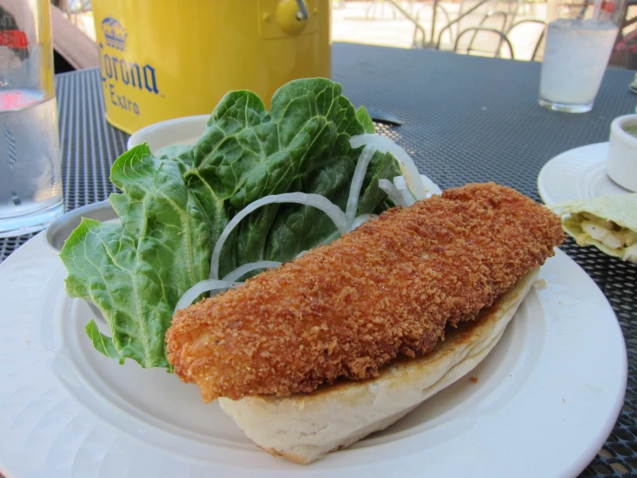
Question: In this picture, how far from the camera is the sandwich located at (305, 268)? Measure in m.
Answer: 0.268 m.

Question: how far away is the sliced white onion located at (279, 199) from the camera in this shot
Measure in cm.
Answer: 29.9 cm.

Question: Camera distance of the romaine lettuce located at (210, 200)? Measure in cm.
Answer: 30.1 cm.

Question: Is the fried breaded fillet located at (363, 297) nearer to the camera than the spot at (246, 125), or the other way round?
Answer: The fried breaded fillet located at (363, 297).

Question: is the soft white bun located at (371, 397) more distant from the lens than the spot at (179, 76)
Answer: Nope.

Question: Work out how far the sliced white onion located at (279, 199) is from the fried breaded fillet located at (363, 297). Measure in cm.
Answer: 6.6 cm.

